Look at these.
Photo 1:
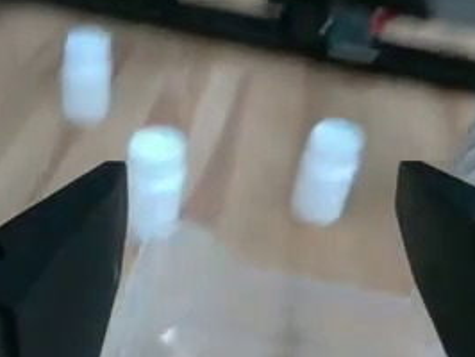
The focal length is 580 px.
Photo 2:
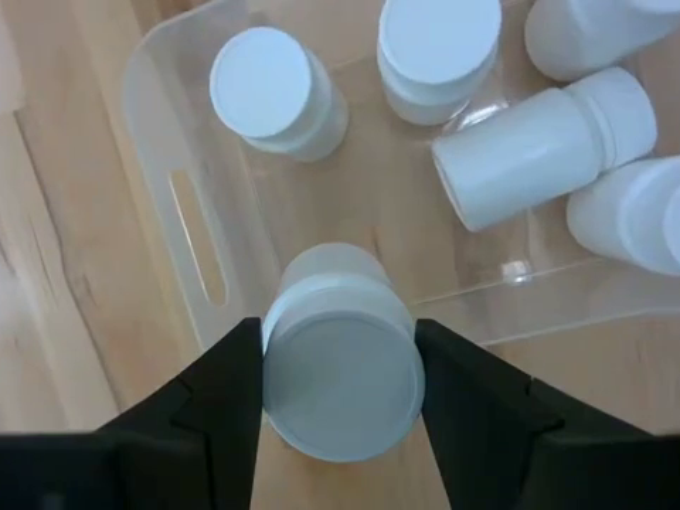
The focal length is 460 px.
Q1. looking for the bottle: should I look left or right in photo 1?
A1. Left

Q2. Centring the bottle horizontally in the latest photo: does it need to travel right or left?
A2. Left

